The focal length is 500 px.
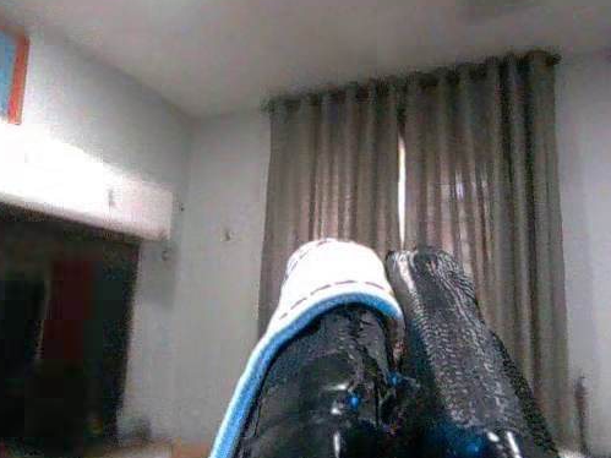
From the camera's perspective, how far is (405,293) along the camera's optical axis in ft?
0.256

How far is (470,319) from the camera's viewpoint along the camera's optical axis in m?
0.070

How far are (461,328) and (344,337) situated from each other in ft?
0.054

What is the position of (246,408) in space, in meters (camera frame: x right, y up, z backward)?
(-0.009, -0.027, -0.075)

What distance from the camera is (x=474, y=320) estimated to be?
0.070 meters

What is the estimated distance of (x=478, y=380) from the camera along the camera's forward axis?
0.061 metres

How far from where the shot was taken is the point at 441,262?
0.285 feet

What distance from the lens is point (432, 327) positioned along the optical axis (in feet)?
0.223

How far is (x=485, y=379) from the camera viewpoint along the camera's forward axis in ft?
0.200

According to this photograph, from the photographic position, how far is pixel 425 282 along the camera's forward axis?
78mm

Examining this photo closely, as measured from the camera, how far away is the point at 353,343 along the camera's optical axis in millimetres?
65

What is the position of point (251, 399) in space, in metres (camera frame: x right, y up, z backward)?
(-0.008, -0.025, -0.074)

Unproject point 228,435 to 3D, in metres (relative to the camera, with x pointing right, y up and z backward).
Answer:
(-0.012, -0.031, -0.076)
